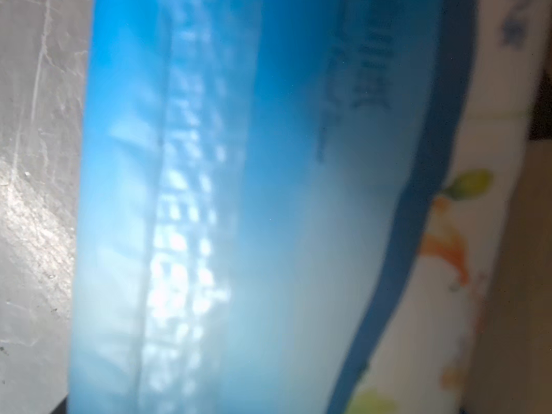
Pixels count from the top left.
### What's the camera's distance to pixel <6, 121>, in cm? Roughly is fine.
Pixel <6, 121> sits about 12cm away.

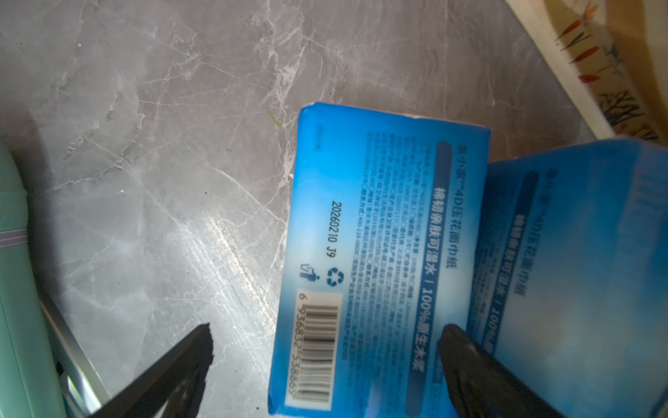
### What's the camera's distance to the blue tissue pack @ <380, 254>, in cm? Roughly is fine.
The blue tissue pack @ <380, 254> sits about 10cm away.

